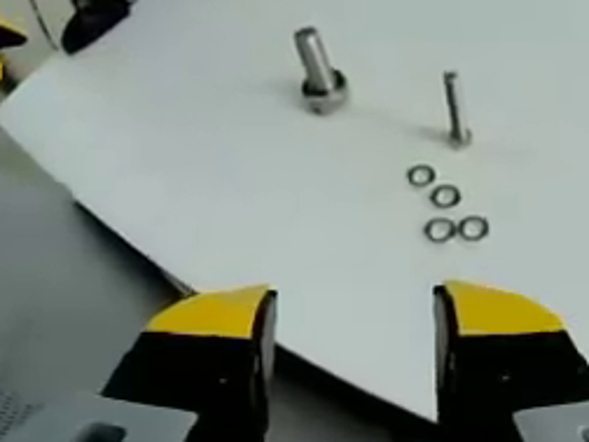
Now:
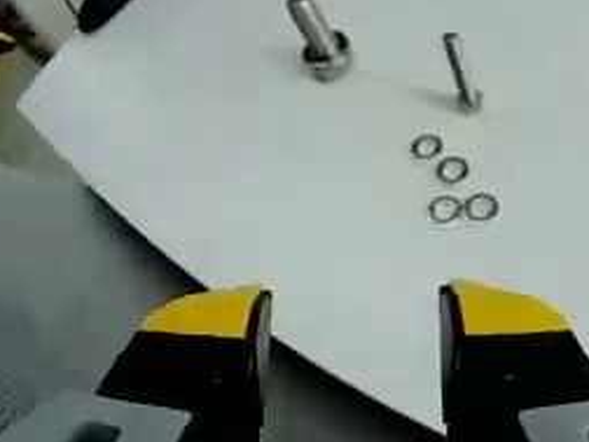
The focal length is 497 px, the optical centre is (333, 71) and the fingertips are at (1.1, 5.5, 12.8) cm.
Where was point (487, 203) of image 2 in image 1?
[479, 224]
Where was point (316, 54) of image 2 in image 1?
[314, 89]
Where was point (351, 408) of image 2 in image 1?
[351, 408]
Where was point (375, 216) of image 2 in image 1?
[372, 236]
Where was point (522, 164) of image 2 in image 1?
[509, 192]
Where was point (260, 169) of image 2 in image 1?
[257, 191]
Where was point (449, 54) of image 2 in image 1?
[448, 93]
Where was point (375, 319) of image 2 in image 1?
[373, 327]
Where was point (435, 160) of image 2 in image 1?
[429, 187]
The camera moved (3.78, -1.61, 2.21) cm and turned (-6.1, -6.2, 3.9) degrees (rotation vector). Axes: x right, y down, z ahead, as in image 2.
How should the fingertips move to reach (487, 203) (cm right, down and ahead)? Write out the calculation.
In image 1: (479, 224)
Lens distortion: large, but it has little effect on this depth
Without the rotation = (479, 224) rotated by (6.1, 6.2, -3.9) degrees = (543, 160)
Shift in x = 543 - 487 = 56 px
Pixels from centre = 543 - 333 = 210 px
Depth = (focal length · move right - pixels from centre · move ahead) / shift = (497 · 3.78 - 210 · 2.21) / 56 = (1878.66 - 464.1) / 56 = 1414.56 / 56 = 25.3 cm
Right of the camera ≈ 8.4 cm
Down from the camera ≈ 7.2 cm
From the fingertips = (right, down, depth) - fingertips = (8.4, 7.2, 25.3) - (1.1, 5.5, 12.8) = (7.3, 1.7, 12.5) cm
Between the fingers? no
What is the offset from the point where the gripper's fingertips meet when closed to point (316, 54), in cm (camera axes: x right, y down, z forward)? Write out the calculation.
In image 1: (314, 89)
Lens distortion: small
Without the rotation = (314, 89) rotated by (6.1, 6.2, -3.9) degrees = (367, 35)
Shift in x = 367 - 316 = 51 px
Pixels from centre = 367 - 333 = 34 px
Depth = (focal length · move right - pixels from centre · move ahead) / shift = (497 · 3.78 - 34 · 2.21) / 51 = (1878.66 - 75.14) / 51 = 1803.52 / 51 = 35.4 cm
Right of the camera = (x - centre x) · depth / focal length = (316 - 333) · 35.4 / 497 = -1.2 cm
Down from the camera = (y - centre y) · depth / focal length = (54 - 71) · 35.4 / 497 = -1.2 cm
From the fingertips = (right, down, depth) - fingertips = (-1.2, -1.2, 35.4) - (1.1, 5.5, 12.8) = (-2.3, -6.7, 22.6) cm
Between the fingers? no
